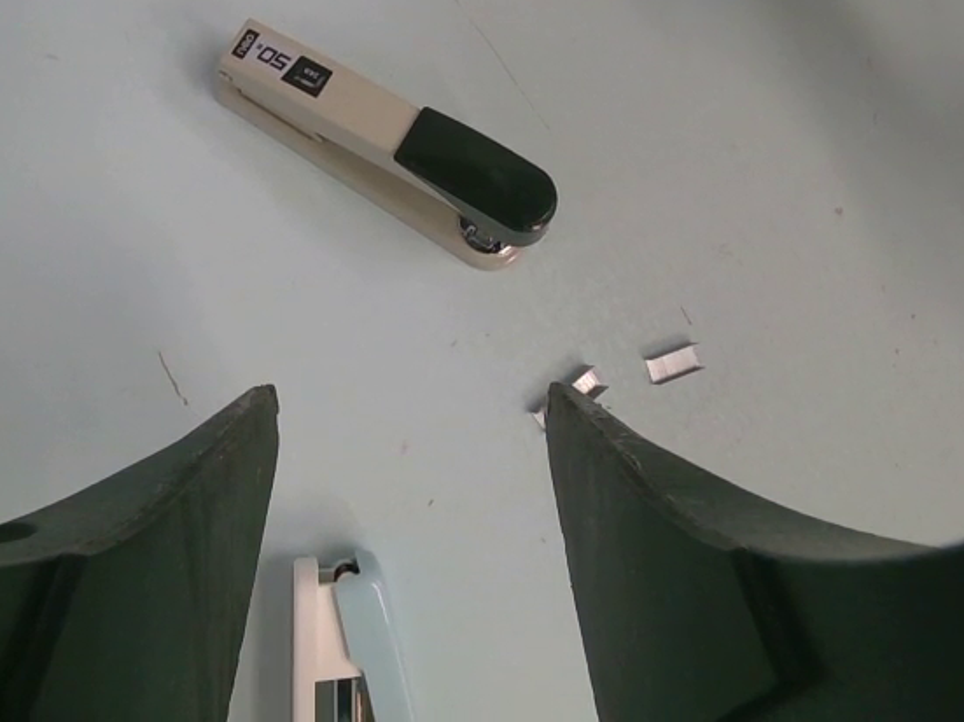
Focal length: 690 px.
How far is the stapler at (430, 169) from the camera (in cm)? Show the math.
Actual span ≈ 14.3 cm
Endpoints: (231, 45), (539, 238)
Span in pixels = √((539 − 231)² + (238 − 45)²) = 363 px
Depth = focal length × actual span / span in pixels = 690 × 14.3 / 363 = 27.2 cm
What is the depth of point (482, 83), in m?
0.314
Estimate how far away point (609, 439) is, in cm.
10.9
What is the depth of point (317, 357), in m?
0.295
